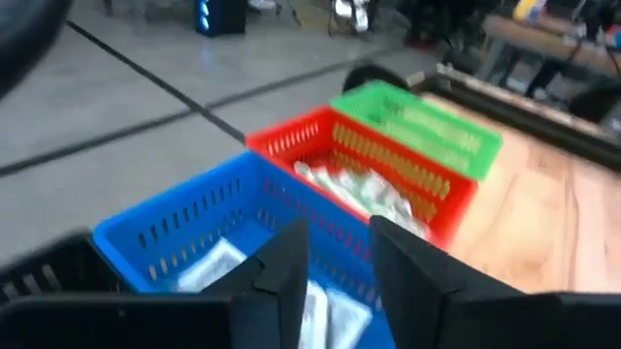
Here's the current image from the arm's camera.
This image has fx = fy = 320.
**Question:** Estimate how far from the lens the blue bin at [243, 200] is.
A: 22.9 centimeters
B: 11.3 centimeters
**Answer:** A

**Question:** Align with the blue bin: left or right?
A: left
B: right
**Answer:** A

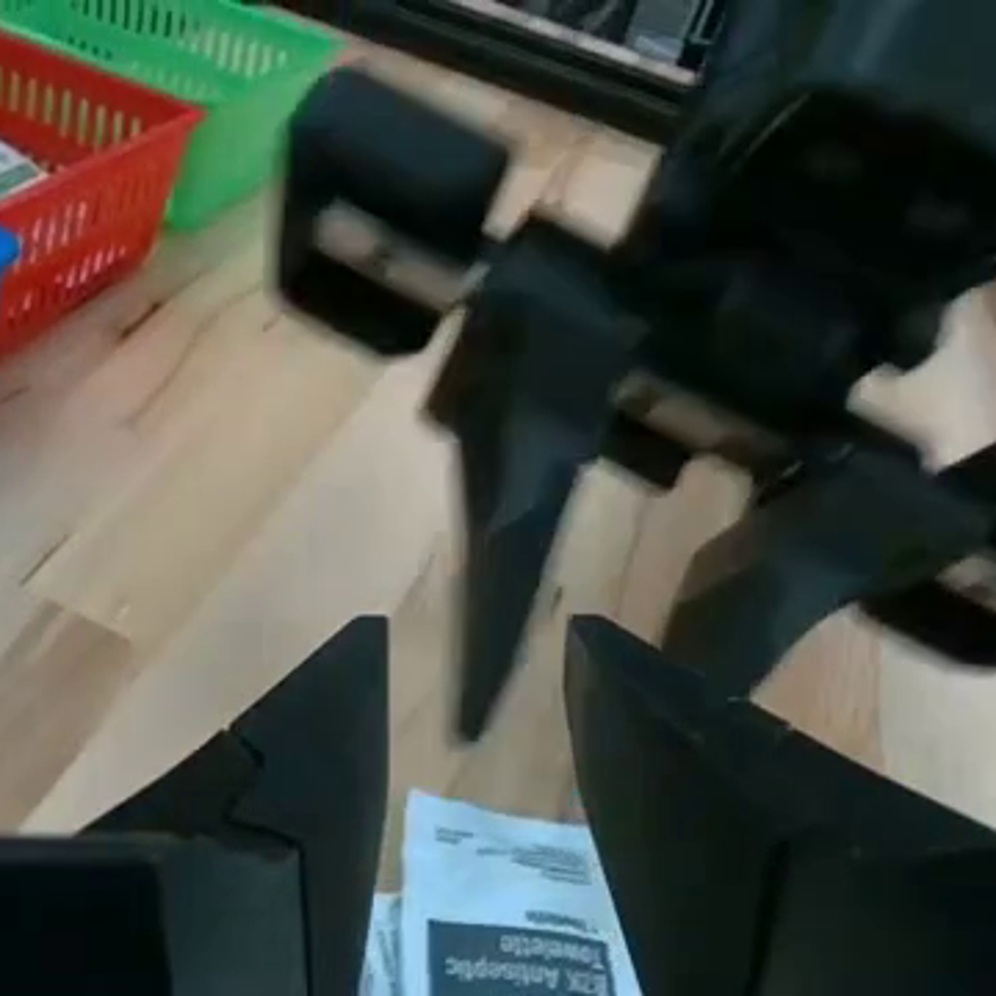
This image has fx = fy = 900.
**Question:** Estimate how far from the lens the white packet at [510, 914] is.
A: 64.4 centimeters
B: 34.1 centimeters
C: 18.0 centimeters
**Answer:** C

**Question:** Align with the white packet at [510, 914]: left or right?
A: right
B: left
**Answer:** A

